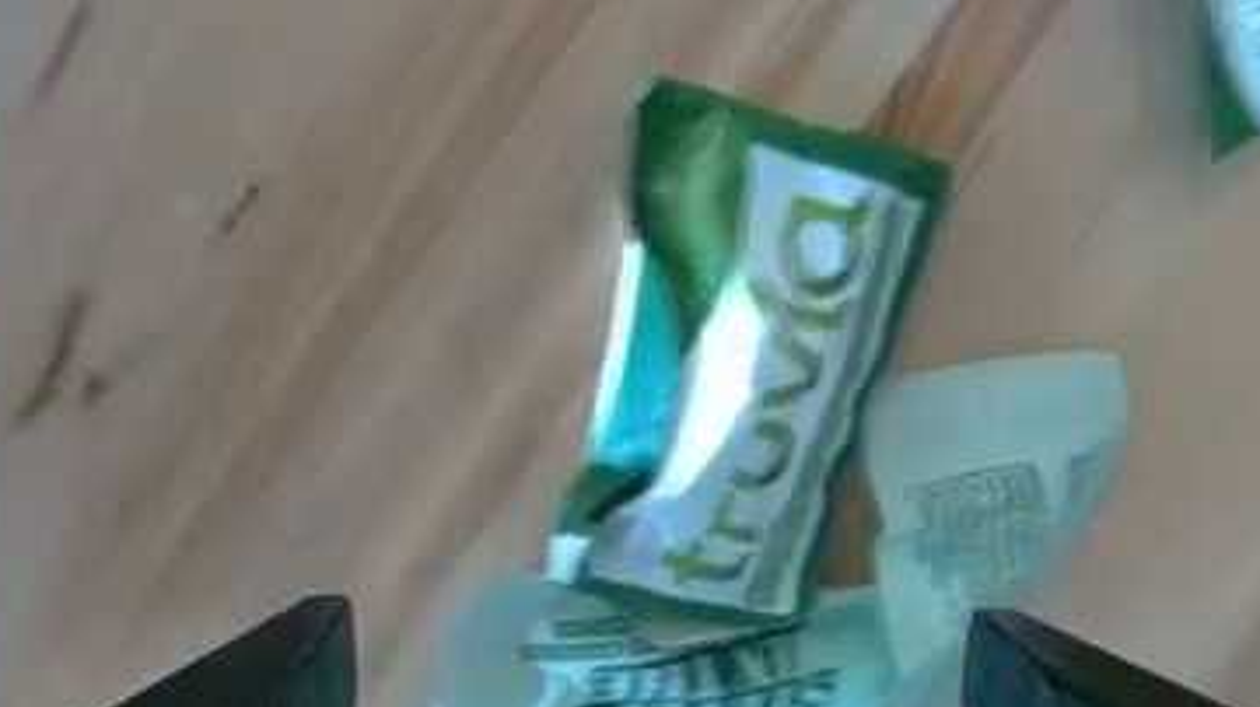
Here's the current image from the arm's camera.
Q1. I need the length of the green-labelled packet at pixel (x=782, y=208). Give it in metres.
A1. around 0.051 m

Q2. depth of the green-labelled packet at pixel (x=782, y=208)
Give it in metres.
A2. around 0.112 m

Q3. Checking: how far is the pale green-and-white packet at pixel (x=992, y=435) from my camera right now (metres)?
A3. around 0.132 m

